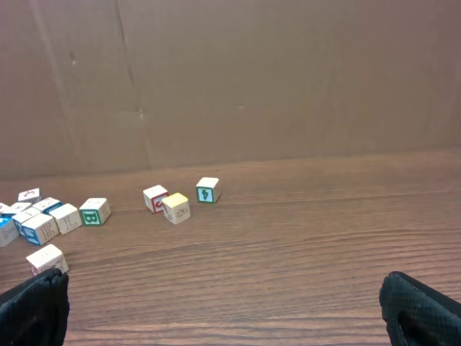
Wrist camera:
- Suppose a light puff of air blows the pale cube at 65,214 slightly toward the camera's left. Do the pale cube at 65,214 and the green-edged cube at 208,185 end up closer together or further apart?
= further apart
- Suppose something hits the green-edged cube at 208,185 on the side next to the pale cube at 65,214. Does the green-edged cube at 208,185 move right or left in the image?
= right
